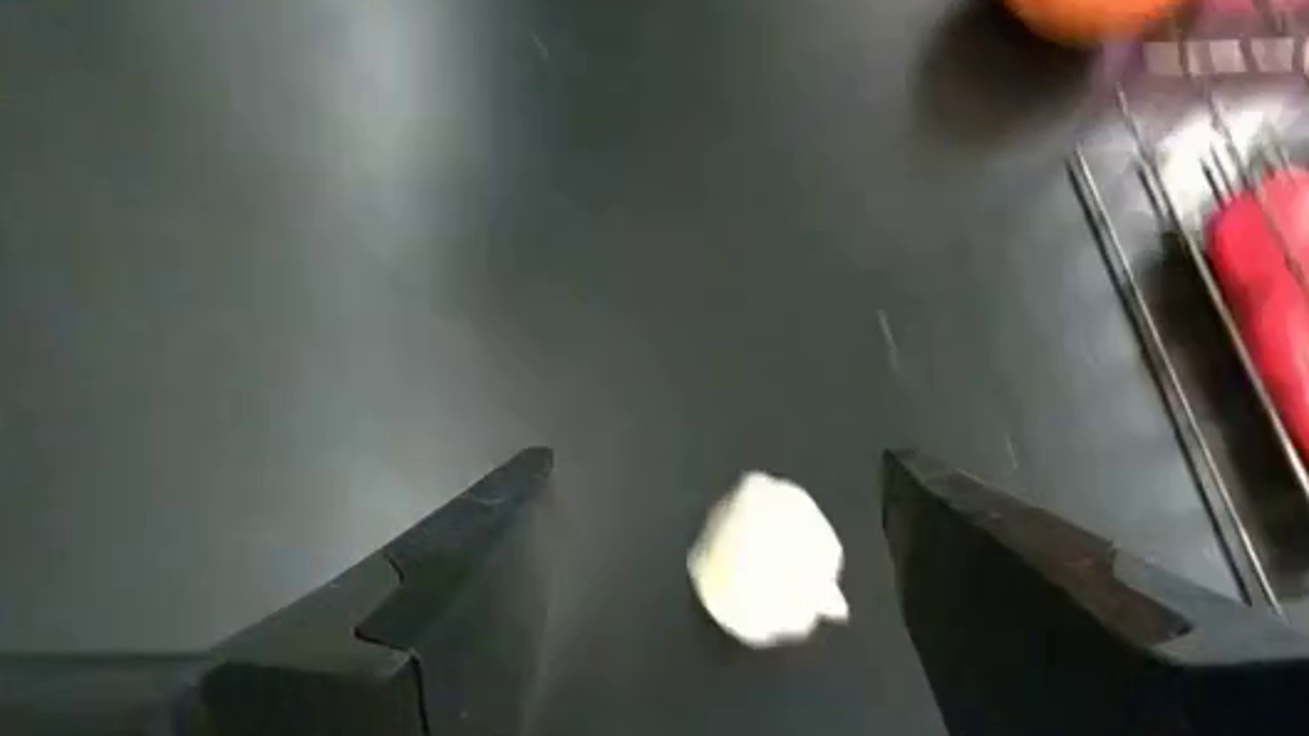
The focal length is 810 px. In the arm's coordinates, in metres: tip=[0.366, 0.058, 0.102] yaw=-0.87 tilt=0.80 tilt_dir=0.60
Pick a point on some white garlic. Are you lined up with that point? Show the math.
White garlic: pixel (767, 563)
Where the gripper would land if it went straight down: (660, 602)
Offset right in the image ≈ 0.022 m
Offset up in the image ≈ 0.005 m
Image right, in the arm's axes = (cos(yaw), sin(yaw)) = (cos(-0.87), sin(-0.87)) = (0.645, -0.764)
Image up, in the arm's axes = (-sin(yaw), cos(yaw)) = (0.764, 0.645)
Move = offset right · image right + offset up · image up = 0.022 · (0.645, -0.764) + 0.005 · (0.764, 0.645) = (0.018, -0.014) m
New position = tip + move = (0.366, 0.058) + (0.018, -0.014) = (0.384, 0.044) m
Length of the move = √(0.018² + (-0.014)²) = 0.023 m
Lined up (within 0.02 m)? 0.023 ≥ 0.02, so no
